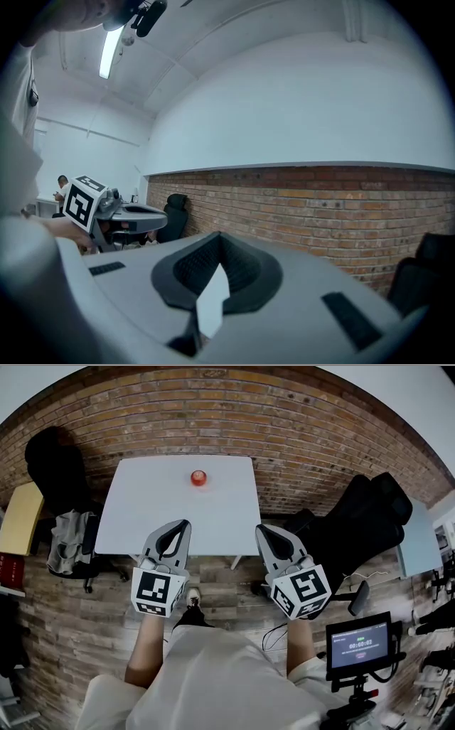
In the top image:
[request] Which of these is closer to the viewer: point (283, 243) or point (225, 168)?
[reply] From the camera's viewpoint, the closer of point (283, 243) and point (225, 168) is point (283, 243).
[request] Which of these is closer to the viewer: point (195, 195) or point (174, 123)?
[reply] From the camera's viewpoint, the closer of point (195, 195) and point (174, 123) is point (195, 195).
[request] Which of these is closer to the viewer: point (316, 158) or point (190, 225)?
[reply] From the camera's viewpoint, the closer of point (316, 158) and point (190, 225) is point (316, 158).
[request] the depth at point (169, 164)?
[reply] As far as I can tell, point (169, 164) is 1.259 m from the camera.
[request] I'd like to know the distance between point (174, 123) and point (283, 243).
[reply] distance from point (174, 123) to point (283, 243) is roughly 1.861 m
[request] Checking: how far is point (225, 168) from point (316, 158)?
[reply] From point (225, 168) to point (316, 158) it is 0.584 m.
